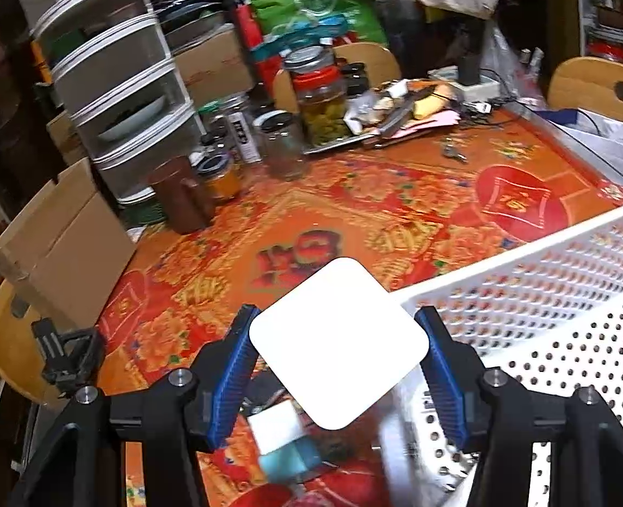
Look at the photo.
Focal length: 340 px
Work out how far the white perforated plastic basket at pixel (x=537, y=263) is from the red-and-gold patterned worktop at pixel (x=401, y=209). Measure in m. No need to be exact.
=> Roughly 0.26 m in a straight line.
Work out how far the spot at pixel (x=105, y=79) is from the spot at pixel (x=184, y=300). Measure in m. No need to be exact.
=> Roughly 0.41 m in a straight line.
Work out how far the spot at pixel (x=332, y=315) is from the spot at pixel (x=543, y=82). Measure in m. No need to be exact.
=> Roughly 1.01 m in a straight line.
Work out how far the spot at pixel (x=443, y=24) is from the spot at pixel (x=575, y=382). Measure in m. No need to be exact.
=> Roughly 1.11 m in a straight line.
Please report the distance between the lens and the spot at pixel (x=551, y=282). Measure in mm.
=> Looks like 206 mm.
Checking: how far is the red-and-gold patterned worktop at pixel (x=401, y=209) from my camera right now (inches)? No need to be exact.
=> The red-and-gold patterned worktop at pixel (x=401, y=209) sits about 17 in away.
